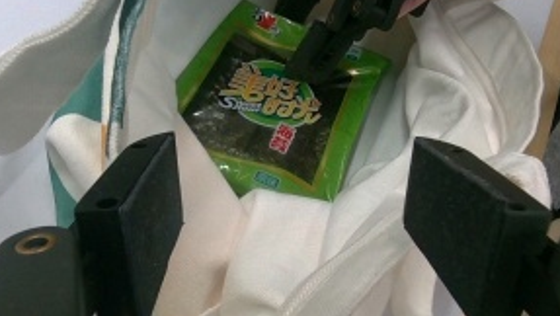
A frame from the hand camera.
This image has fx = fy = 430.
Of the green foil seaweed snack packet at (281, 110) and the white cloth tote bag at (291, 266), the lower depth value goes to the white cloth tote bag.
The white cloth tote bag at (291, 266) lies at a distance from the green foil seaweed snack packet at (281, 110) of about 103 mm.
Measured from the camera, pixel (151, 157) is 93 mm away.
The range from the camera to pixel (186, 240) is 170 mm.
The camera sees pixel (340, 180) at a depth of 224 mm.
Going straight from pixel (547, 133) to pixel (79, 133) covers 318 mm.
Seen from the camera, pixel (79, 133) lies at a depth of 200 mm.
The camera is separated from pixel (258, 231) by 180 mm.
